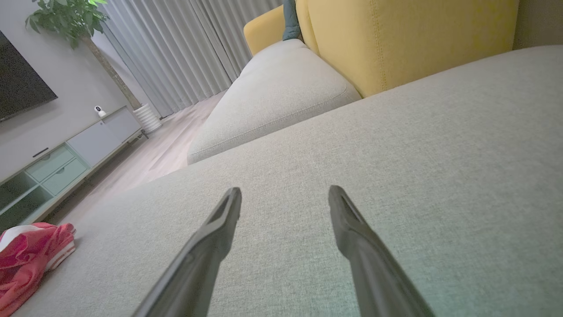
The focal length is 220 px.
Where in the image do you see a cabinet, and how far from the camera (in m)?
[57,163], 1.824 m

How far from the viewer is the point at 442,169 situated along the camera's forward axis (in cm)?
18.8

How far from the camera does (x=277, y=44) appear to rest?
223.9 centimetres

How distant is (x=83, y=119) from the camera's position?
96.47 inches

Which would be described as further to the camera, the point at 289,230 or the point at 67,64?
the point at 67,64

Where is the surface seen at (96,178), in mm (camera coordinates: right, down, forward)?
(-2041, 31, 2338)

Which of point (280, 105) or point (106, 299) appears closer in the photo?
point (106, 299)

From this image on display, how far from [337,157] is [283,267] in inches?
5.53

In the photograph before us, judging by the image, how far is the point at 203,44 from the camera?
327.3cm

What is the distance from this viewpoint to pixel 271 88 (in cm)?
73.6

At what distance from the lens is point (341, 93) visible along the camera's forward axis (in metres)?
0.57

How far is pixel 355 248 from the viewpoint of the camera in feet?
0.25

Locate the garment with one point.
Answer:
(30,250)

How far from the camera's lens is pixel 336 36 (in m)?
0.69

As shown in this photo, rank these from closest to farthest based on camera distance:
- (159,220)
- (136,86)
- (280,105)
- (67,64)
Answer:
(159,220)
(280,105)
(67,64)
(136,86)

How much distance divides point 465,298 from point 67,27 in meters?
3.87

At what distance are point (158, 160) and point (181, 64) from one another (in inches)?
89.12

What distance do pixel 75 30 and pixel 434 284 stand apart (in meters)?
3.93

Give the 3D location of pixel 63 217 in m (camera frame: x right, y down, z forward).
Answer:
(-1.862, 0.352, 1.777)
